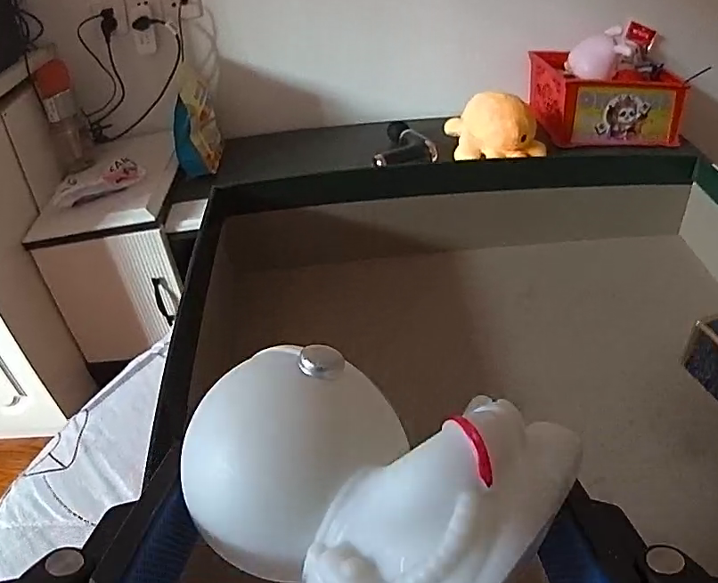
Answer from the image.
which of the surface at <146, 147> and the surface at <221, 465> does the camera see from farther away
the surface at <146, 147>
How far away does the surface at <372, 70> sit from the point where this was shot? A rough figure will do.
1.18 meters
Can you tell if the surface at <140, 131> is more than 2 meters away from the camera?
no
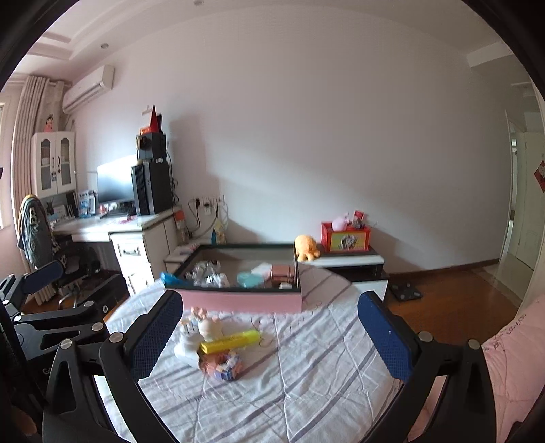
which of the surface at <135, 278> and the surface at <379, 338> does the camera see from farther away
the surface at <135, 278>
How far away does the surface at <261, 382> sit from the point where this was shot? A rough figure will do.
0.23 meters
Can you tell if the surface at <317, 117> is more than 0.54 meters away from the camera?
yes
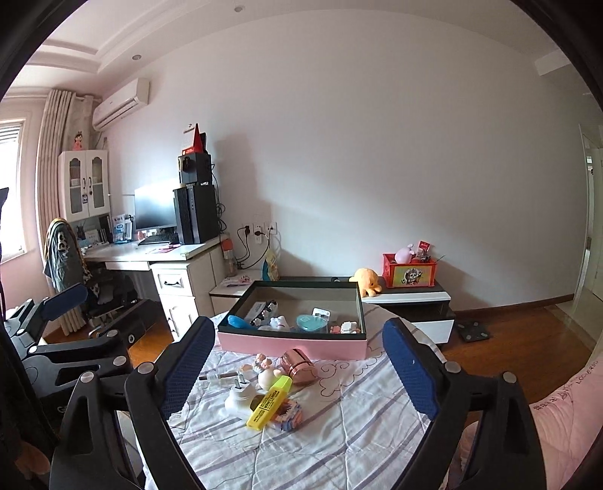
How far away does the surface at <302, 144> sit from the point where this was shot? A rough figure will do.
1.42 meters
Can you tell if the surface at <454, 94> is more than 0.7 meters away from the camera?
yes
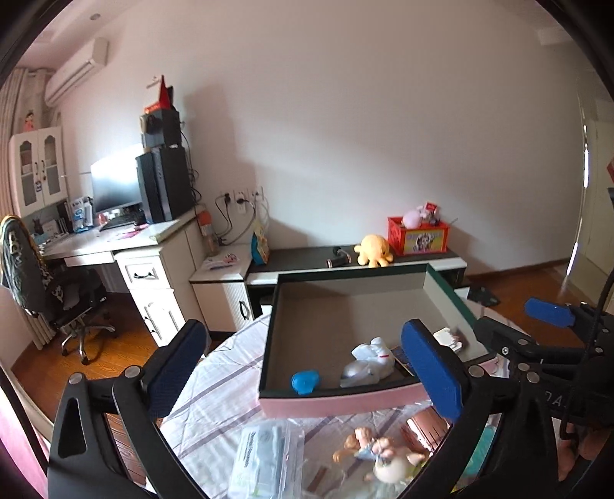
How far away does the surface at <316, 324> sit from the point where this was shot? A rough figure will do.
0.36 meters
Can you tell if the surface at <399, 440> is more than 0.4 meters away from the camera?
no
